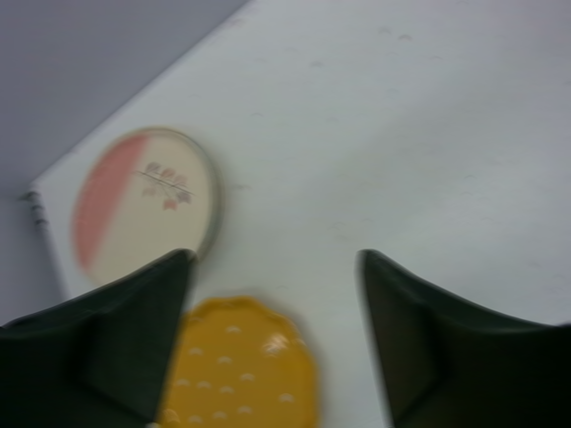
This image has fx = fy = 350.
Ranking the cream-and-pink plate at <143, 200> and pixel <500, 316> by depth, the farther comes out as the cream-and-pink plate at <143, 200>.
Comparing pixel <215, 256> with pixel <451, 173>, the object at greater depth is pixel <215, 256>.
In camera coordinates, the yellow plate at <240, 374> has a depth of 36.9 cm.
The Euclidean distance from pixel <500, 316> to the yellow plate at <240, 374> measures 33.8 cm.
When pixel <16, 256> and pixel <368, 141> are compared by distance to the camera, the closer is pixel <368, 141>.
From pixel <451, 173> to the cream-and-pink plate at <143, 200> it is 35.4 cm.
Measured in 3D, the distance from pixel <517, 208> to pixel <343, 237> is 16.8 cm.
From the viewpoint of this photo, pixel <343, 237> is 37.6 cm away.
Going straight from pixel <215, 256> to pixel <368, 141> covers 22.3 cm.
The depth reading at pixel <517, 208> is 32.7 cm.
